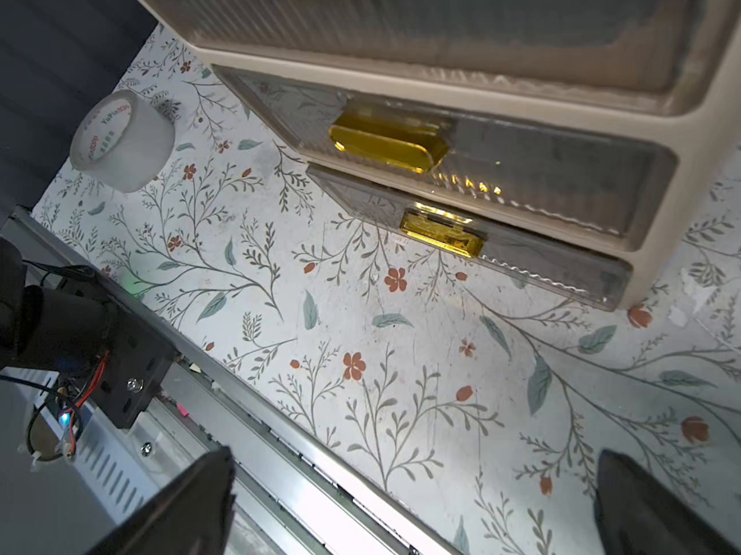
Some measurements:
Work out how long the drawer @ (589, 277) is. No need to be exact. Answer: Approx. 203 mm
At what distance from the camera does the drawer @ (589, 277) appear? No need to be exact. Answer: Approx. 196 mm
